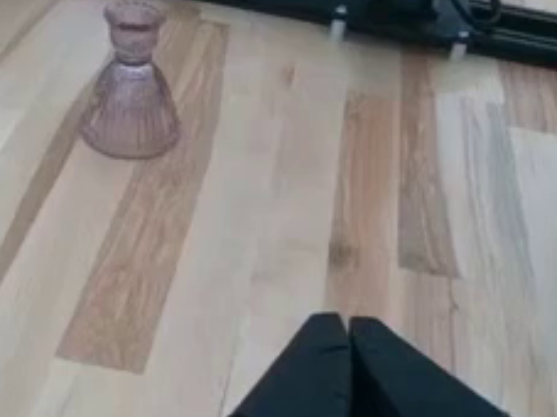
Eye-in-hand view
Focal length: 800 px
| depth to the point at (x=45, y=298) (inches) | 16.8 |
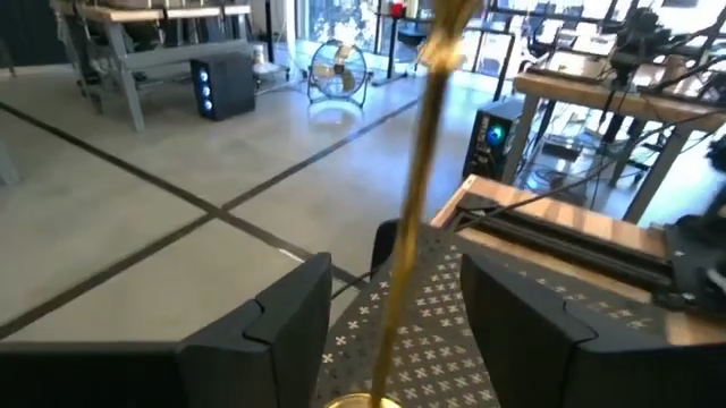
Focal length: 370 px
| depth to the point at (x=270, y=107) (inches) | 145.5 |
